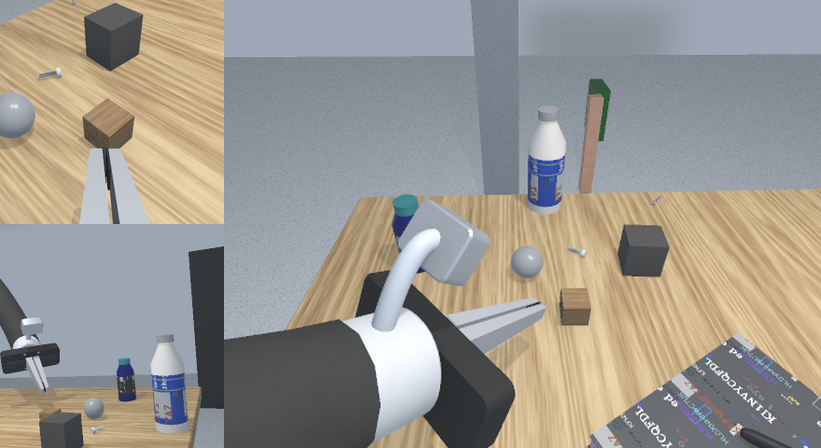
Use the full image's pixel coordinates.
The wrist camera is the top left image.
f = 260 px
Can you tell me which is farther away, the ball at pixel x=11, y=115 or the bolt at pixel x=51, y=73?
bolt

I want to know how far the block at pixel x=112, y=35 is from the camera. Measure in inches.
10.8

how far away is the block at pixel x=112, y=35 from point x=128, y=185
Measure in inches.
7.7

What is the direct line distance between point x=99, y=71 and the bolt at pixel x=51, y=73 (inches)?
2.2

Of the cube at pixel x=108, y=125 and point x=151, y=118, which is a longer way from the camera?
point x=151, y=118

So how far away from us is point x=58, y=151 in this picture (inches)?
9.0

